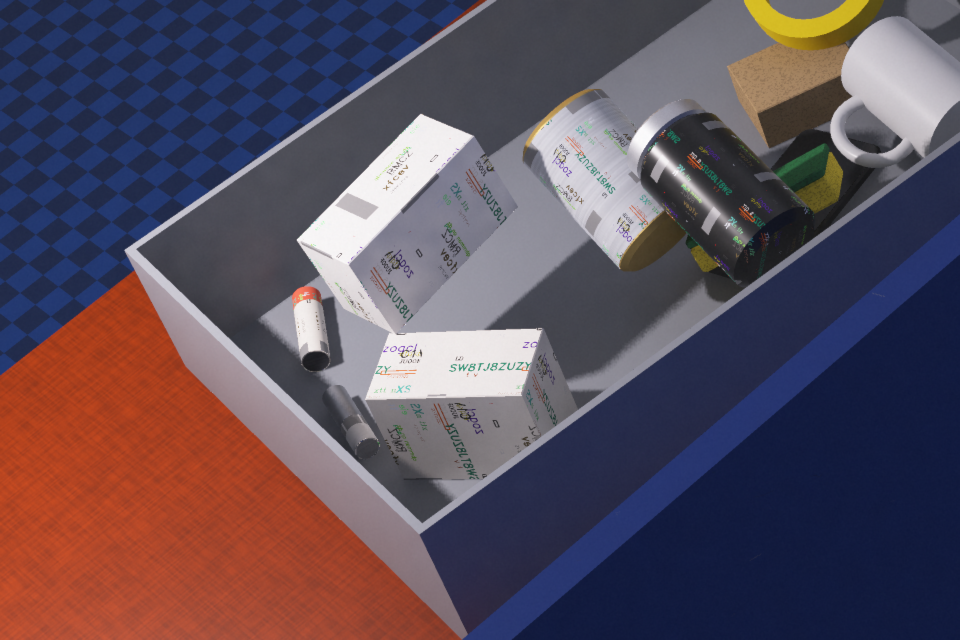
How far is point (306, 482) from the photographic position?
2.388 m

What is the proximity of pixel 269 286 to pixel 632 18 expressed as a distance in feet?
1.115

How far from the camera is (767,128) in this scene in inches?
97.46

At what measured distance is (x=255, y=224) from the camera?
2488 millimetres

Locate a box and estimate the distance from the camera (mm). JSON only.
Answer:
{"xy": [408, 223], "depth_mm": 2323}

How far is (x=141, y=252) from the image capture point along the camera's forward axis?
96.24 inches

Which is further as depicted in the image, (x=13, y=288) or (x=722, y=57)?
(x=13, y=288)

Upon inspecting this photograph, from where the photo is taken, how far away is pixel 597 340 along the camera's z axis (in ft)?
7.885

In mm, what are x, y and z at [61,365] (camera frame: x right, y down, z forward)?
(-308, 34, 2566)

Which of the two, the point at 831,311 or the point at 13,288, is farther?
the point at 13,288

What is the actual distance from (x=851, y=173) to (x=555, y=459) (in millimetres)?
372

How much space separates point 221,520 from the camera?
7.867 ft

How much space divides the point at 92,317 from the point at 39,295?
3.763ft

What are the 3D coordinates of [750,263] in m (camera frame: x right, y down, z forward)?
(0.174, -0.036, 2.242)

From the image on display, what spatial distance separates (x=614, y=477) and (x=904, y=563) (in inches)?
19.15

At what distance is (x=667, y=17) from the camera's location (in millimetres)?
2610

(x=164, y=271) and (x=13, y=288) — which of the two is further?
(x=13, y=288)

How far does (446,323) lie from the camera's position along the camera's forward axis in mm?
2464
